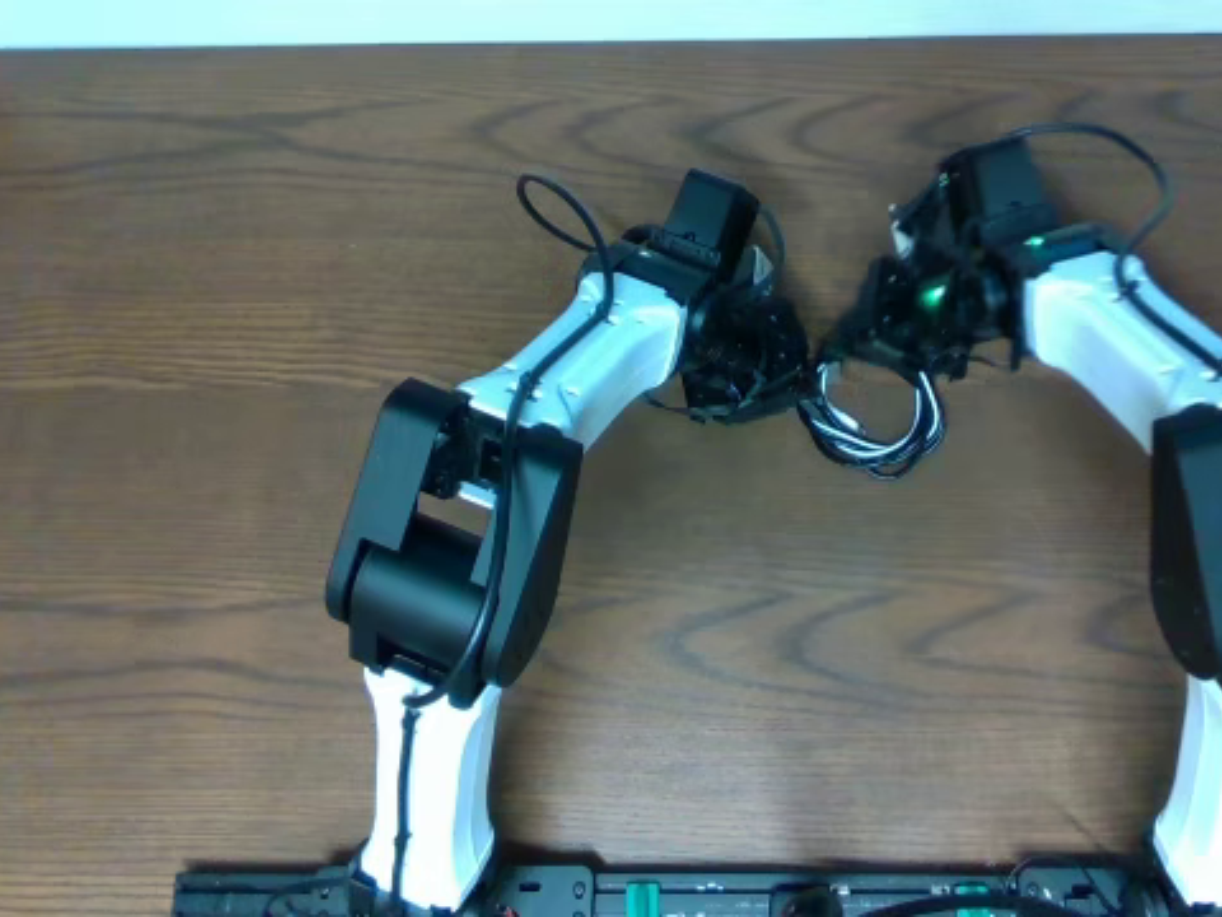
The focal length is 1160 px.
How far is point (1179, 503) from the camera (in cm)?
51.9
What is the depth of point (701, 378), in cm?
81.9
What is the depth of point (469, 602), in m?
0.525
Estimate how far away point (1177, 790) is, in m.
0.659
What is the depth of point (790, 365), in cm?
83.1
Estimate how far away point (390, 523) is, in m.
0.527
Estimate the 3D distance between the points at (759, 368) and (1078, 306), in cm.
25.8
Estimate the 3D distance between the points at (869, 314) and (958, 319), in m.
0.064
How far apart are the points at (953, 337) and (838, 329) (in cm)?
12.7
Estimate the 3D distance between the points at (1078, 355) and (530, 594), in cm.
33.6
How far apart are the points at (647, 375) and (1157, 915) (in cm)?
43.9
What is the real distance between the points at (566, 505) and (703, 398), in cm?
35.0
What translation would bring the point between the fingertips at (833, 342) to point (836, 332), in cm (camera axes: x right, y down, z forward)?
0.1, -0.7, -1.0
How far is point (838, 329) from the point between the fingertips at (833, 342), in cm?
1.6
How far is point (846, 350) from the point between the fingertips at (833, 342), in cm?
3.6
